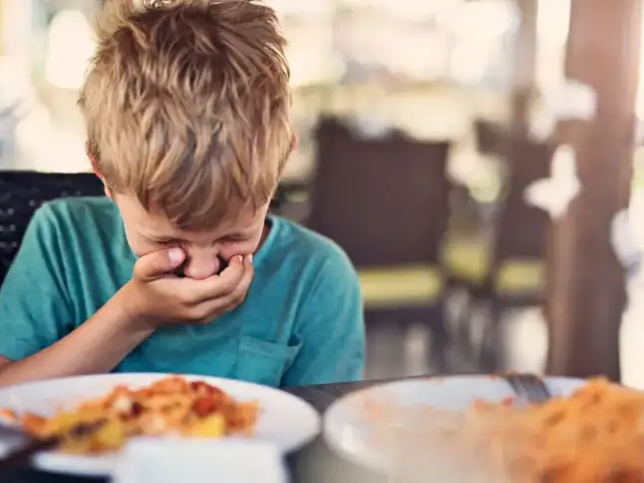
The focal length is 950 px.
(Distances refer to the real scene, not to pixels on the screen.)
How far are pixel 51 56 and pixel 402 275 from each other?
184 cm

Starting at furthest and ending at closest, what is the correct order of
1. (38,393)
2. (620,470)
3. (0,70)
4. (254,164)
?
(0,70), (254,164), (38,393), (620,470)

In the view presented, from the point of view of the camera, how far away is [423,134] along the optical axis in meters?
4.99

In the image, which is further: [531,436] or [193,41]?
[193,41]

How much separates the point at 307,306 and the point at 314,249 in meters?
0.08

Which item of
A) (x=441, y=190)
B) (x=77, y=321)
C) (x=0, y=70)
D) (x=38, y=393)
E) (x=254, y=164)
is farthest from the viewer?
(x=0, y=70)

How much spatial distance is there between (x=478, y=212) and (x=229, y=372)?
260 centimetres

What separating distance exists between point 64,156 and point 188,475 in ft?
11.8

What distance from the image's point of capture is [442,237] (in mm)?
3173

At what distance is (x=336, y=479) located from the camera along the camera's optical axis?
689 millimetres

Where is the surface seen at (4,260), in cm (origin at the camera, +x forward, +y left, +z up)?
(129, 43, -3)

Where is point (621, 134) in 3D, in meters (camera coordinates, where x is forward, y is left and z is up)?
(2.56, -0.80, 0.29)

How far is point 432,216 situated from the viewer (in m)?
3.16

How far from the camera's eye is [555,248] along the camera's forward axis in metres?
2.70

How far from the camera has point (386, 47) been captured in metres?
5.15

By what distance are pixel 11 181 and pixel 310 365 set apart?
49cm

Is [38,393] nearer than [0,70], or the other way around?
[38,393]

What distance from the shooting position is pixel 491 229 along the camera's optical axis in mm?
3413

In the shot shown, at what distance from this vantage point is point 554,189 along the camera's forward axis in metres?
2.66

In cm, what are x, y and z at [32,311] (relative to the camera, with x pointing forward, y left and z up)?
(117, 36, -9)

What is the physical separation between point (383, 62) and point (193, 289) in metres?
4.25

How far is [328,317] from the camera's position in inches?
50.4
